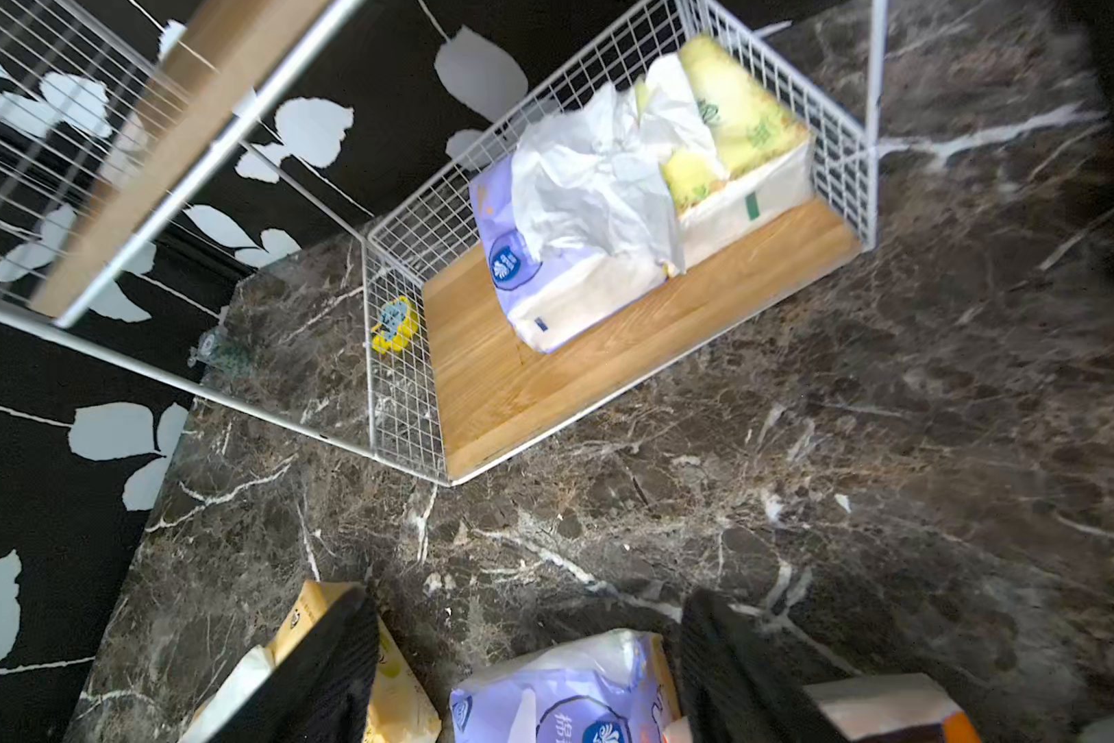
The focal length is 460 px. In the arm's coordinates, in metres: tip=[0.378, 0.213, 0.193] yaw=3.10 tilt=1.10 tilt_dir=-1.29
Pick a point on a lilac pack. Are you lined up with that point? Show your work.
Lilac pack: pixel (590, 689)
Going straight down, the gripper lands at: (719, 629)
Offset right in the picture: about -0.051 m
Offset up in the picture: about -0.022 m
Picture right, in the arm's axes = (cos(yaw), sin(yaw)) = (cos(3.10), sin(3.10)) = (-0.999, 0.042)
Picture up, in the arm's axes = (-sin(yaw), cos(yaw)) = (-0.042, -0.999)
Move = offset right * picture right + offset up * picture up = -0.051 * (-0.999, 0.042) + (-0.022) * (-0.042, -0.999) = (0.052, 0.020) m
Goal = tip + move = (0.378, 0.213) + (0.052, 0.020) = (0.430, 0.233) m
Length of the move = sqrt(0.052^2 + 0.020^2) = 0.056 m
Lined up (within 0.02 m)? 0.056 >= 0.02, so no
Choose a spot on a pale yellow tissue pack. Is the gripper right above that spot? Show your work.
Pale yellow tissue pack: pixel (402, 715)
Going straight down, the gripper lands at: (719, 629)
Offset right in the picture: about -0.180 m
Offset up in the picture: about -0.041 m
Picture right, in the arm's axes = (cos(yaw), sin(yaw)) = (cos(3.10), sin(3.10)) = (-0.999, 0.042)
Picture up, in the arm's axes = (-sin(yaw), cos(yaw)) = (-0.042, -0.999)
Move = offset right * picture right + offset up * picture up = -0.180 * (-0.999, 0.042) + (-0.041) * (-0.042, -0.999) = (0.182, 0.033) m
Goal = tip + move = (0.378, 0.213) + (0.182, 0.033) = (0.560, 0.246) m
Length of the move = sqrt(0.182^2 + 0.033^2) = 0.185 m
Lined up (within 0.02 m)? 0.185 >= 0.02, so no
